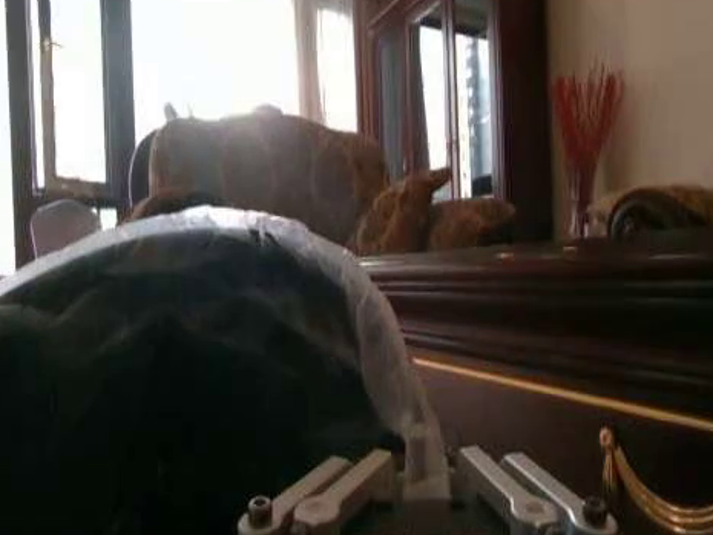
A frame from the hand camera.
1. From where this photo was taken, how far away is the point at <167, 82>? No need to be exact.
383 cm
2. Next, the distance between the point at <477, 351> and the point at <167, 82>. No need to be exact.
377 cm
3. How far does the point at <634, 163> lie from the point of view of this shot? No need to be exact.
256 cm
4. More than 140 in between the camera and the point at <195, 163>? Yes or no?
no
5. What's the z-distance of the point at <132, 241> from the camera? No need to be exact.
24 cm
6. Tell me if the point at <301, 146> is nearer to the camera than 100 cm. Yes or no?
no
